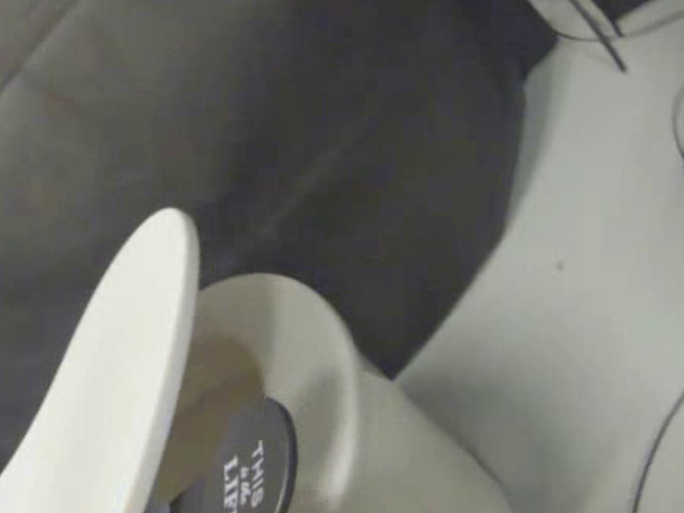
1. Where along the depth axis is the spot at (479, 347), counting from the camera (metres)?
0.466 m.
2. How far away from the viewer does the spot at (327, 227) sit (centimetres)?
50.9 cm.
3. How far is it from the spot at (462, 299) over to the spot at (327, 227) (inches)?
6.6 in.
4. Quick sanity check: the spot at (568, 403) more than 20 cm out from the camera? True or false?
True.
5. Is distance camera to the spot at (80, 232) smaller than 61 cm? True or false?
True.
